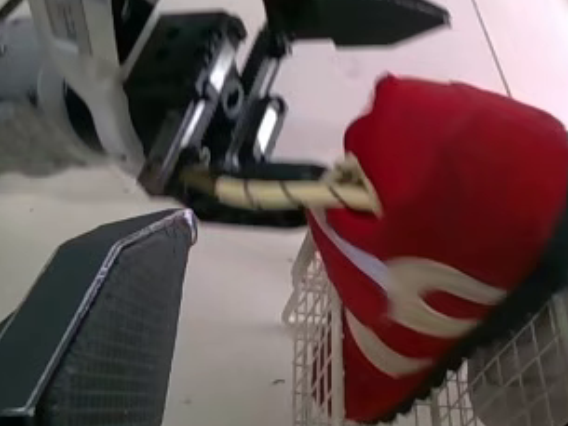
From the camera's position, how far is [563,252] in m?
0.178

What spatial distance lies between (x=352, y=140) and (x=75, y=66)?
0.312 feet

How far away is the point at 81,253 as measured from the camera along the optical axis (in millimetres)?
83

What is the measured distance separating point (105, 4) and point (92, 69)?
31mm

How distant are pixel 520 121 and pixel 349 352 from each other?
0.097 m

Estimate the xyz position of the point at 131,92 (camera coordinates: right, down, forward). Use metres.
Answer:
(-0.051, -0.041, 0.256)

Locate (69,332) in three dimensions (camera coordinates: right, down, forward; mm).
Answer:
(-20, 11, 71)

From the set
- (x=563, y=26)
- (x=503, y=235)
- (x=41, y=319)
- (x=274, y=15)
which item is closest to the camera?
(x=41, y=319)

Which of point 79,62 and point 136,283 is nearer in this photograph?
point 136,283

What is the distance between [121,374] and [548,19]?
1.928 feet

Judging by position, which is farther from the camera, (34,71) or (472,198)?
(34,71)

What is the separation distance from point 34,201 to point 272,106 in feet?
0.477

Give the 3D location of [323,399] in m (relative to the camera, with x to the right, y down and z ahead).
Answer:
(0.014, 0.067, 0.267)

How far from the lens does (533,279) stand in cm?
18.4

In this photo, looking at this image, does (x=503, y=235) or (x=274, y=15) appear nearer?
(x=503, y=235)

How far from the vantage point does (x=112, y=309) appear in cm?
7.9

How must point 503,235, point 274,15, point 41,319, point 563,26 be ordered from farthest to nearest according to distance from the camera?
point 563,26
point 274,15
point 503,235
point 41,319

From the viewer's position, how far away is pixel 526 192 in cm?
17.5

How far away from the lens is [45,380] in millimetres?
66

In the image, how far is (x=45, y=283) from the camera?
0.255 ft

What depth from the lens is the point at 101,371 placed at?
0.247 ft

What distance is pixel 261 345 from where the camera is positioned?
0.347m

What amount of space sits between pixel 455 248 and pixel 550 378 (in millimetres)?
87
